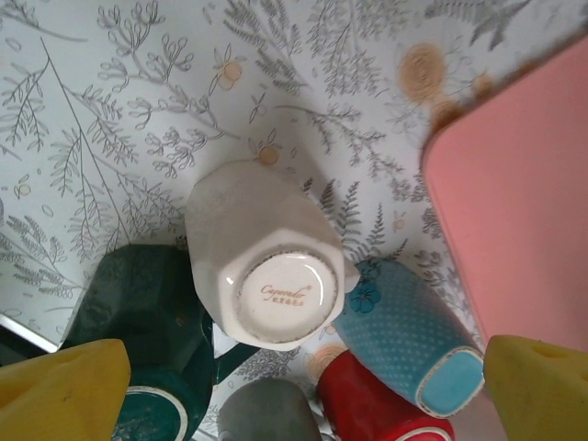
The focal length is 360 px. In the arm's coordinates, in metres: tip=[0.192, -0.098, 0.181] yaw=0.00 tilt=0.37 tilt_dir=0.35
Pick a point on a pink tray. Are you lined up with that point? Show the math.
Pink tray: pixel (505, 170)
Going straight down, the gripper lands at: (253, 262)
Offset right in the picture ≈ 0.247 m
Offset up in the picture ≈ 0.002 m
Picture right, in the arm's axes = (cos(yaw), sin(yaw)) = (cos(0.00), sin(0.00)) = (1.000, 0.000)
Picture up, in the arm's axes = (-sin(yaw), cos(yaw)) = (0.000, 1.000)
Move = offset right × picture right + offset up × picture up = 0.247 × (1.000, 0.000) + 0.002 × (0.000, 1.000) = (0.247, 0.002) m
Target = tip + move = (0.192, -0.098) + (0.247, 0.002) = (0.439, -0.096) m
Length of the move = √(0.247² + 0.002²) = 0.247 m
Lined up (within 0.02 m)? 0.247 ≥ 0.02, so no
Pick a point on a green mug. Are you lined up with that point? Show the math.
Green mug: pixel (141, 302)
Going straight down, the gripper lands at: (253, 262)
Offset right in the picture ≈ -0.049 m
Offset up in the picture ≈ -0.033 m
Picture right, in the arm's axes = (cos(yaw), sin(yaw)) = (cos(0.00), sin(0.00)) = (1.000, 0.000)
Picture up, in the arm's axes = (-sin(yaw), cos(yaw)) = (0.000, 1.000)
Move = offset right × picture right + offset up × picture up = -0.049 × (1.000, 0.000) + (-0.033) × (0.000, 1.000) = (-0.049, -0.033) m
Target = tip + move = (0.192, -0.098) + (-0.049, -0.033) = (0.143, -0.131) m
Length of the move = √((-0.049)² + (-0.033)²) = 0.059 m
Lined up (within 0.02 m)? 0.059 ≥ 0.02, so no
